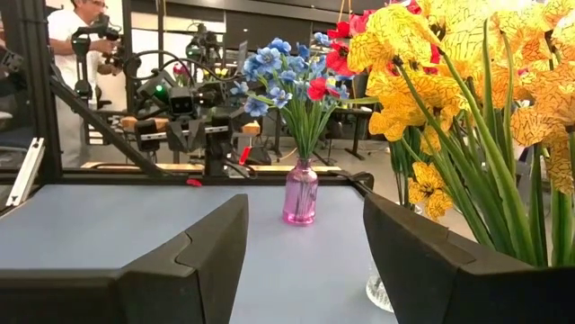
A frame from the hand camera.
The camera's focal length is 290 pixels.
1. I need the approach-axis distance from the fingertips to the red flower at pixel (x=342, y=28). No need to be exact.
19 cm
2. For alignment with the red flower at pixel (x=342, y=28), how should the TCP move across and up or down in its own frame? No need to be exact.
Right: 4 cm; up: 7 cm
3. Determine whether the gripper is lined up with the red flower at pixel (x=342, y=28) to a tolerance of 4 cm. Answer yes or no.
No
